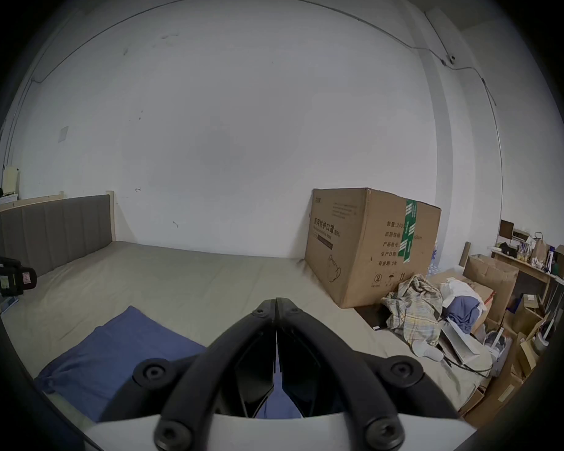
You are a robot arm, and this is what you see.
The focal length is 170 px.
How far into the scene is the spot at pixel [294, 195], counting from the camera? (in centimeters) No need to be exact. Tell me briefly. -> It's about 114 centimetres away.
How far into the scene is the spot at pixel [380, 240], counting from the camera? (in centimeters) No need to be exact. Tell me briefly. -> It's about 62 centimetres away.
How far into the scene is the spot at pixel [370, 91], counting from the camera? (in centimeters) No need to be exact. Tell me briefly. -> It's about 105 centimetres away.
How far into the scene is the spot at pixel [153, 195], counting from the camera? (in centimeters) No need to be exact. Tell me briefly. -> It's about 98 centimetres away.
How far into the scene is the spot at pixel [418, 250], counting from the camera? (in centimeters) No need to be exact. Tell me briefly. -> It's about 67 centimetres away.
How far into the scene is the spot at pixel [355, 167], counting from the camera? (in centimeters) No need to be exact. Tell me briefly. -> It's about 116 centimetres away.
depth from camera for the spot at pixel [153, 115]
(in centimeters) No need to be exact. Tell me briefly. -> Close to 86 centimetres.
